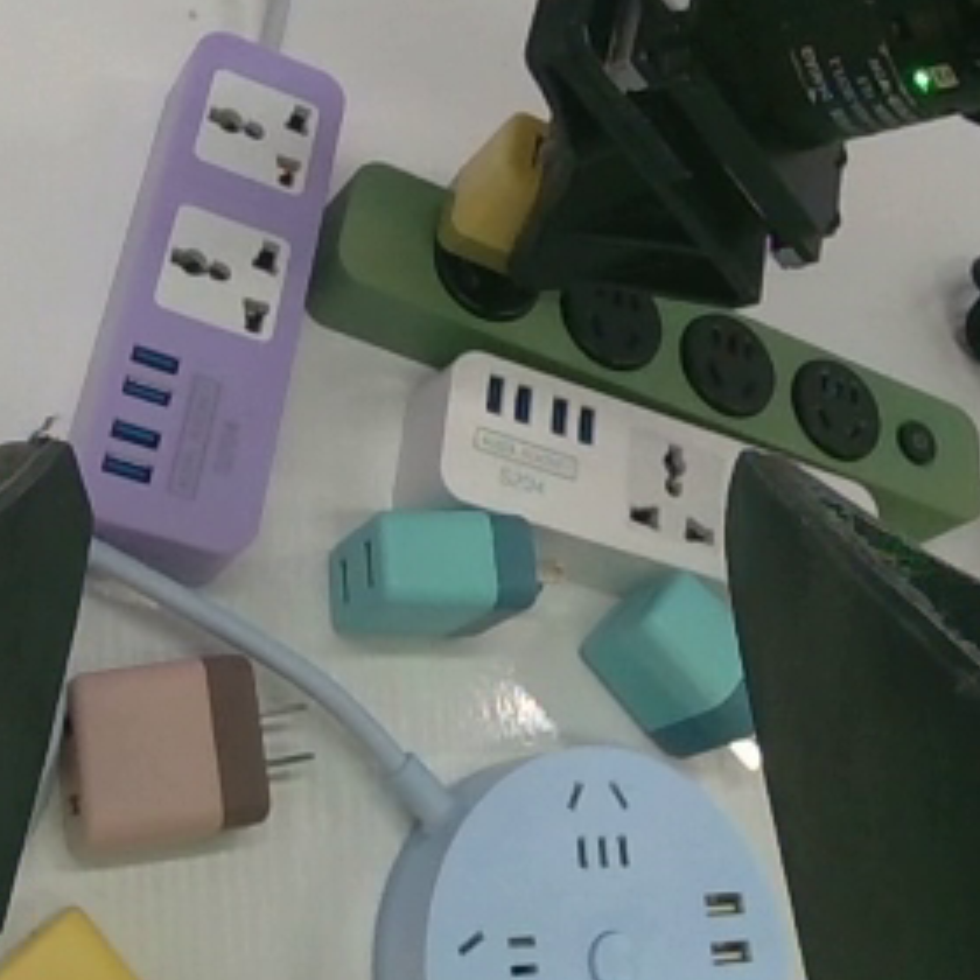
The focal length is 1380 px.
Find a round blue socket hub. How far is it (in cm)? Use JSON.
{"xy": [582, 936], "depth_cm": 34.4}
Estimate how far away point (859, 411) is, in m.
0.463
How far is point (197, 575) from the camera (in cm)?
35.5
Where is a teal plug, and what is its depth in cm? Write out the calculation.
Position in the image: (666, 652)
Edges: (628, 600), (744, 736)
Size in the image = sqrt((744 - 628)^2 + (736 - 600)^2) = 179 px
Real size ≈ 5.0 cm
Distance from the camera = focal length * real size / size in the image = 1380 * 5.0 / 179 = 38.5 cm
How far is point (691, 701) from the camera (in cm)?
38.3
